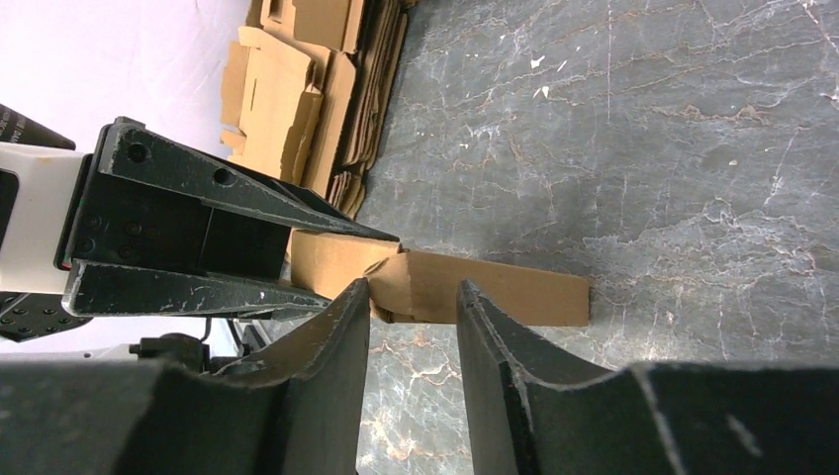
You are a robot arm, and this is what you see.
How far into the scene is the box seen at (x=415, y=277), counting from the camera (inches)?
Answer:
5.8 inches
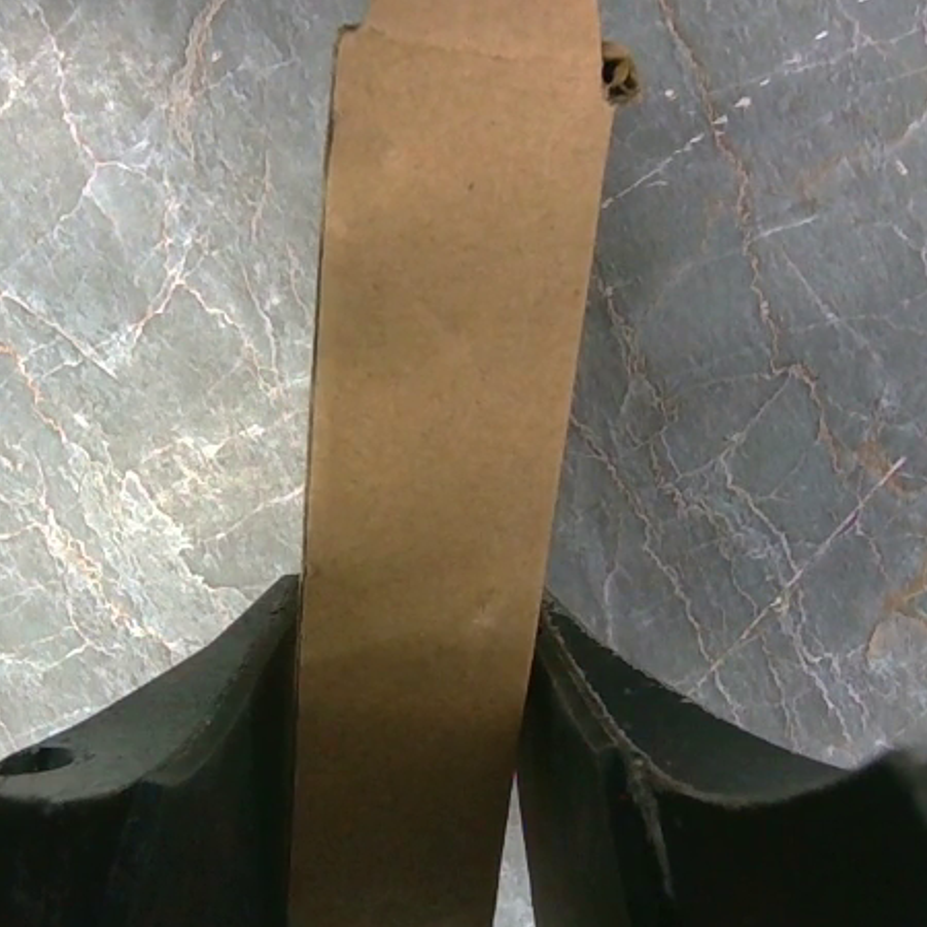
How far into the scene is the narrow cardboard strip seen at (x=472, y=110), counting from the camera (inches)?
Answer:
3.4 inches
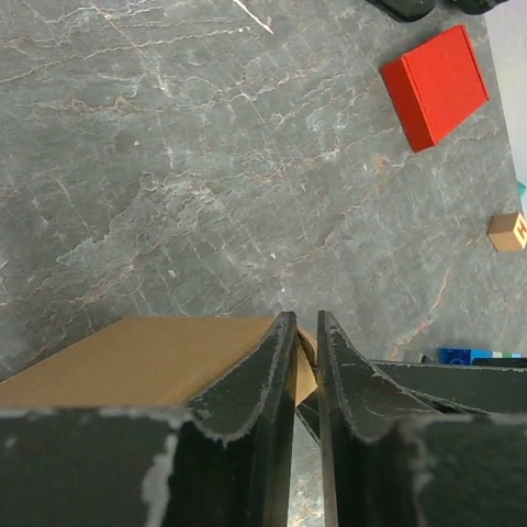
How far into the scene is the box seen at (x=434, y=79), counting from the camera (inches)?
Answer:
16.5 inches
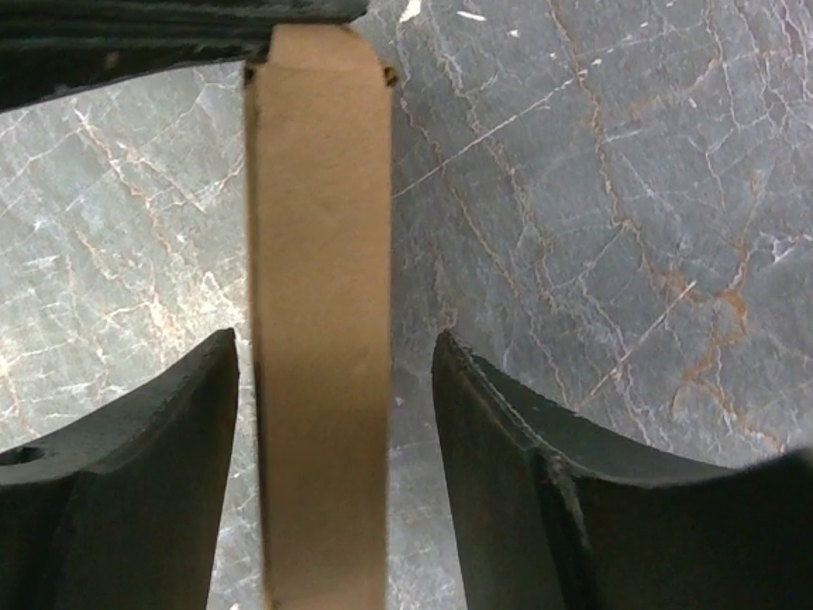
How far into the scene is the narrow cardboard strip seen at (x=316, y=89), counting from the camera (inches)?
Answer:
4.0 inches
